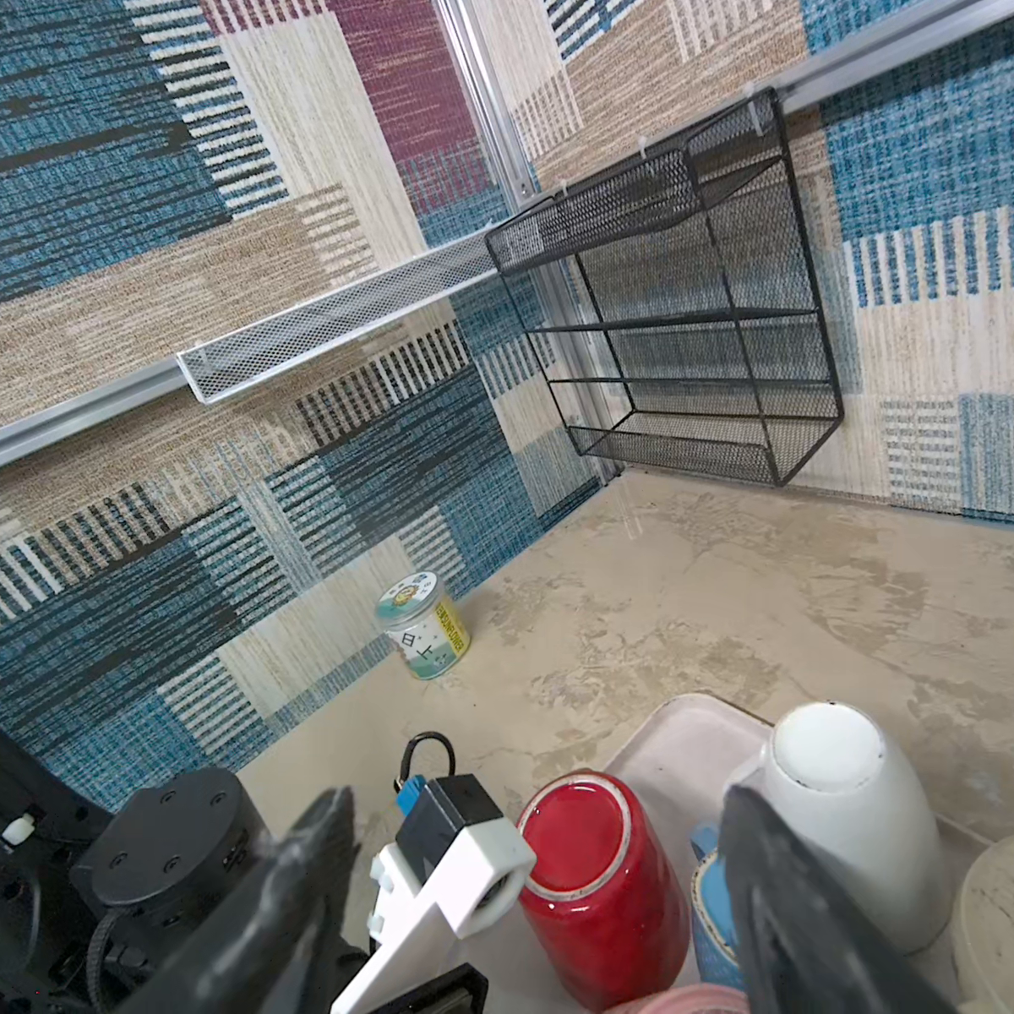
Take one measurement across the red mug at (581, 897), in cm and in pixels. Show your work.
Actual span ≈ 8.0 cm
Edges: (529, 923), (665, 857)
Span in the image = sqrt((665 - 529)^2 + (923 - 857)^2) = 151 px
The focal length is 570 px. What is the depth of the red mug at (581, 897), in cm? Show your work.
Depth = focal length * actual span / span in the image = 570 * 8.0 / 151 = 30.2 cm
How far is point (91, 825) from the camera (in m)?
0.28
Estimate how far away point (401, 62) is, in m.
0.72
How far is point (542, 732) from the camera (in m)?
0.52
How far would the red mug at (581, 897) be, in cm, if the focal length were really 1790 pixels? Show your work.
Depth = focal length * actual span / span in the image = 1790 * 8.0 / 151 = 94.8 cm
